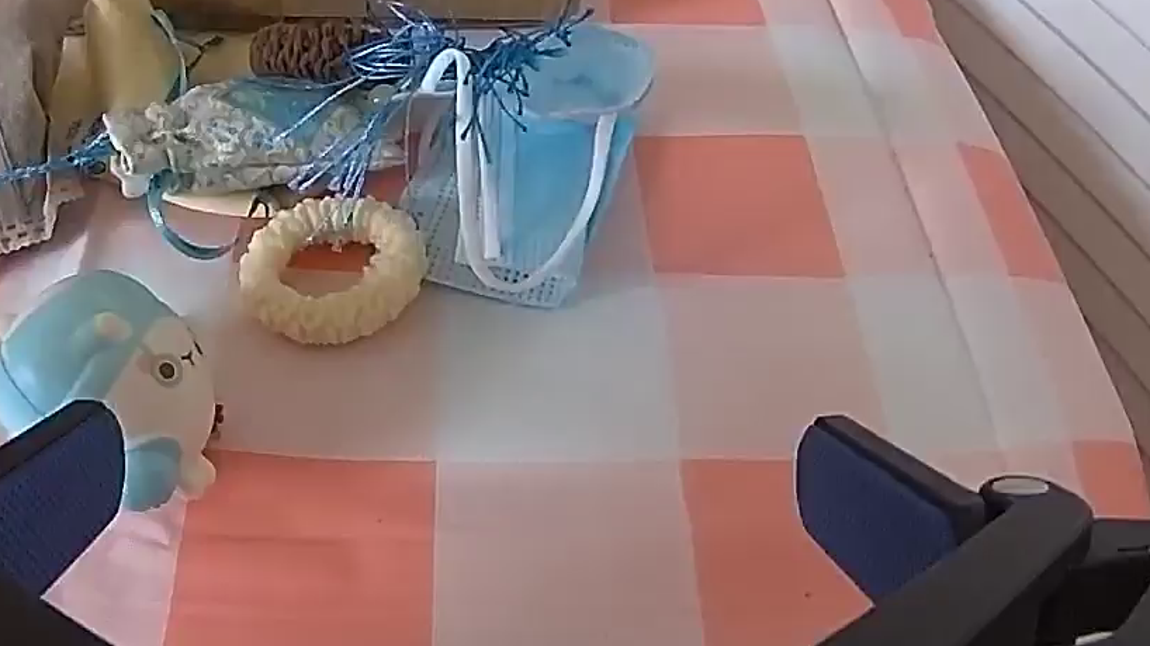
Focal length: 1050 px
The real-world width of the cream scrunchie is close to 4.6cm.
From where the picture was taken, the cream scrunchie is about 25.1cm away.
The small blue-and-white plush toy is at a depth of 19.8cm.
